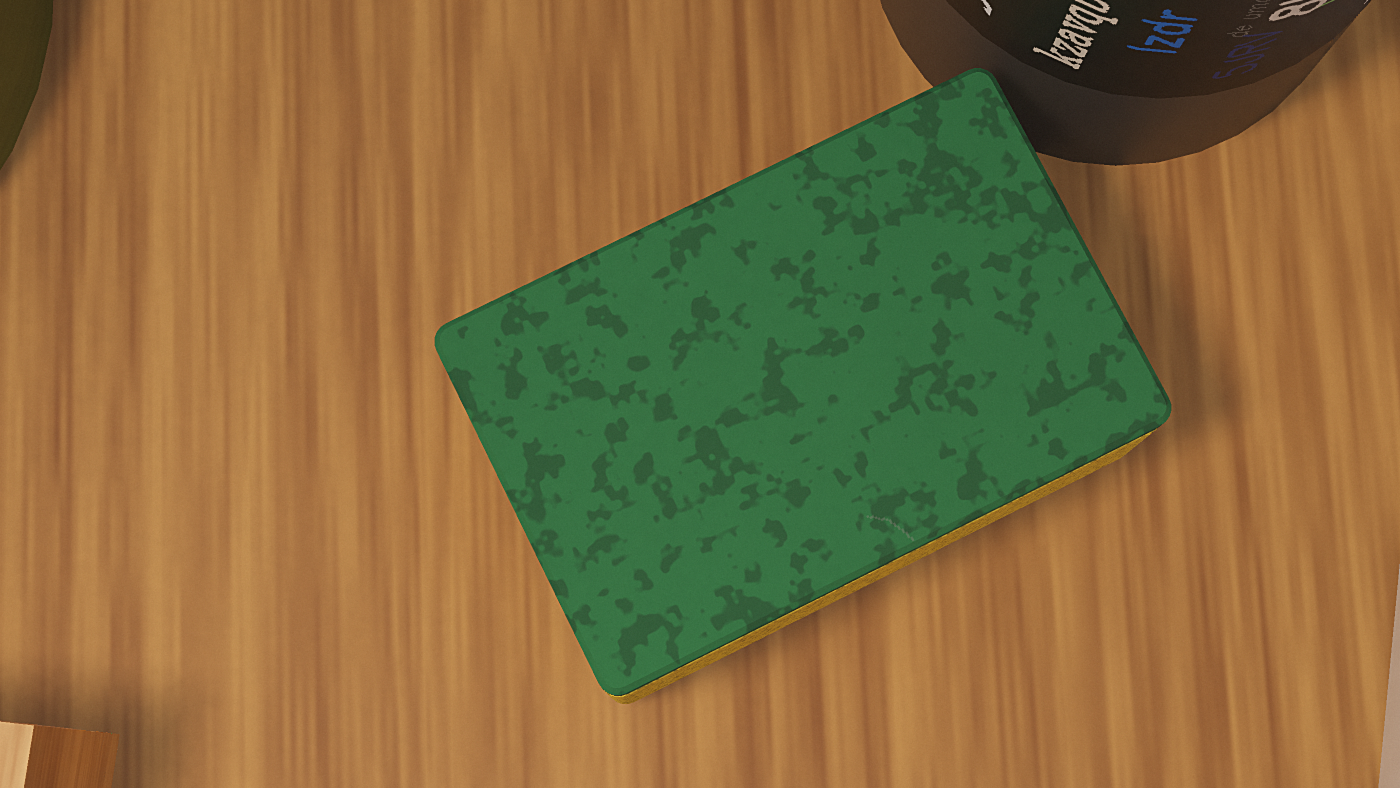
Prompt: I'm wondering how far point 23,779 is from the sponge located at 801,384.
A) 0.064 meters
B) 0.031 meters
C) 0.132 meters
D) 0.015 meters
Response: C)

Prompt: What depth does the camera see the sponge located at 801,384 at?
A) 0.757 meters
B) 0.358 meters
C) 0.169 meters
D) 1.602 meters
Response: B)

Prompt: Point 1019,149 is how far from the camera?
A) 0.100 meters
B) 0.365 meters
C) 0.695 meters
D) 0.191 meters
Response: B)

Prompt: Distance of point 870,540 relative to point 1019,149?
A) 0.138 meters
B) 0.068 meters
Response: B)

